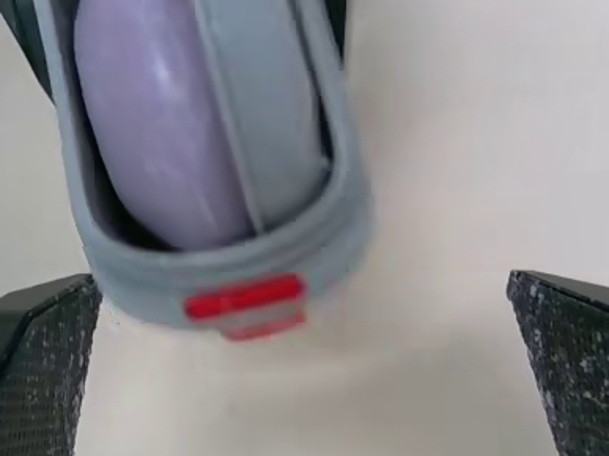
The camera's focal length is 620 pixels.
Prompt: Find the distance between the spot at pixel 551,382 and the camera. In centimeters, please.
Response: 9 cm

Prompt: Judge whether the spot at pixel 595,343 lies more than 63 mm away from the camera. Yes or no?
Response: yes

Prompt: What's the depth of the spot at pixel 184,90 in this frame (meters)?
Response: 0.08 m

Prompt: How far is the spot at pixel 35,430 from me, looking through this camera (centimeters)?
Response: 7 cm

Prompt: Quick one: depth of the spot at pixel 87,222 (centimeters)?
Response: 9 cm

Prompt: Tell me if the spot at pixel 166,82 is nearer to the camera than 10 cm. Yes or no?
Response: yes

